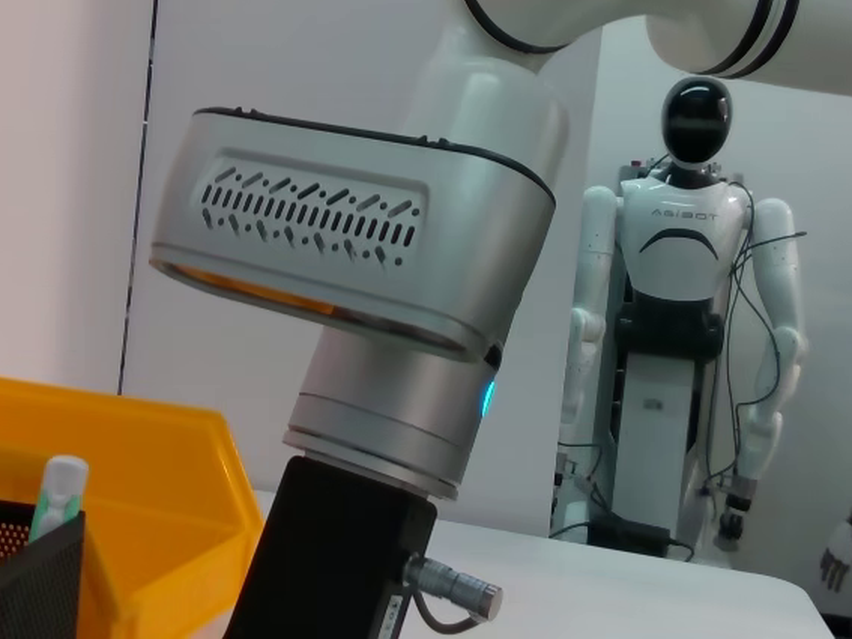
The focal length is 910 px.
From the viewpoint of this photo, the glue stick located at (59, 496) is 34 centimeters away.
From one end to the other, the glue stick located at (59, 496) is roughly 3 centimeters.
